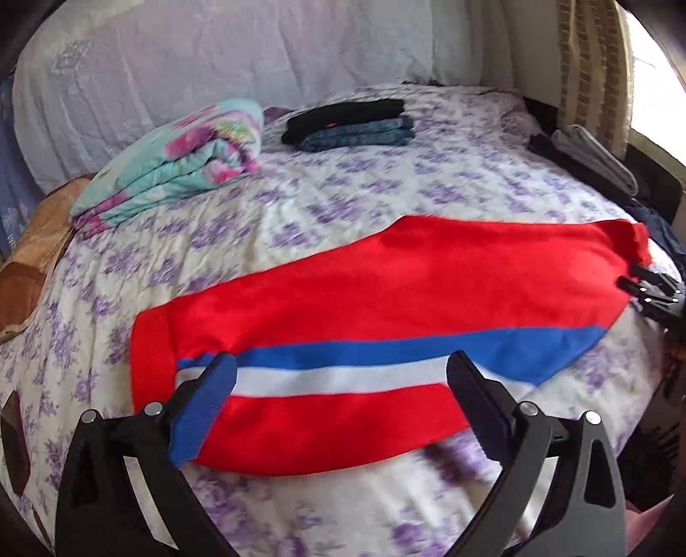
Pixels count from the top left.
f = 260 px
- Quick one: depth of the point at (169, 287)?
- Around 23.0 centimetres.
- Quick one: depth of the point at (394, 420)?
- Around 12.5 centimetres.
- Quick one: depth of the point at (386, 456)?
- Around 11.0 centimetres.
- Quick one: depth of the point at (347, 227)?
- Around 29.2 centimetres.
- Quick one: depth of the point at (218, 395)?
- Around 8.8 centimetres.
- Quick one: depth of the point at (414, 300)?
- Around 19.9 centimetres.
